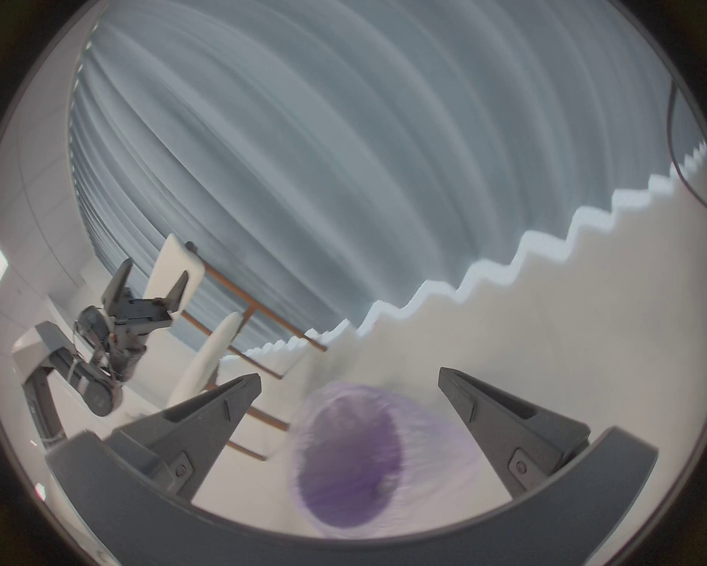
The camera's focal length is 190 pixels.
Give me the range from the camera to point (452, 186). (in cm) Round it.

42 centimeters

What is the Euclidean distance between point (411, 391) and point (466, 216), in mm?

499 millimeters

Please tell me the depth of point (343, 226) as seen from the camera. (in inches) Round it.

21 inches

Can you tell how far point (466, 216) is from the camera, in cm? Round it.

45 centimeters

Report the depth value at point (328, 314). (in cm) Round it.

86 centimeters

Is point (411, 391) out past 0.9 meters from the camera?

no

